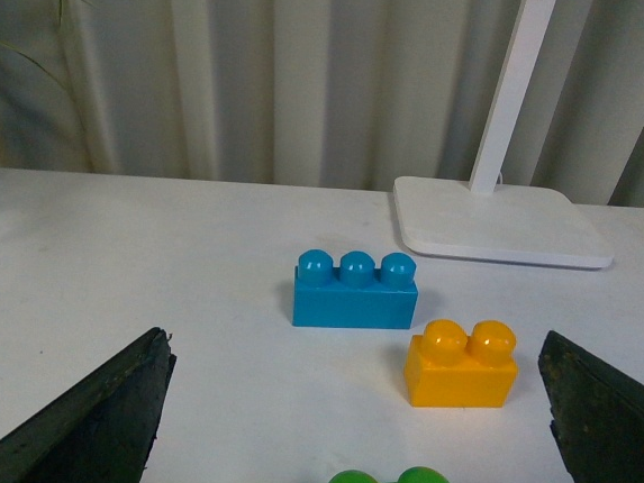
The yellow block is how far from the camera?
About 0.283 m.
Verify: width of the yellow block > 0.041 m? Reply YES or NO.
YES.
